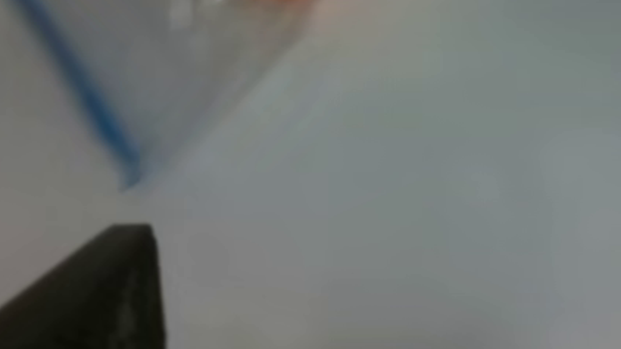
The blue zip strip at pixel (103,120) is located 43.7 centimetres from the end effector's fingertips.
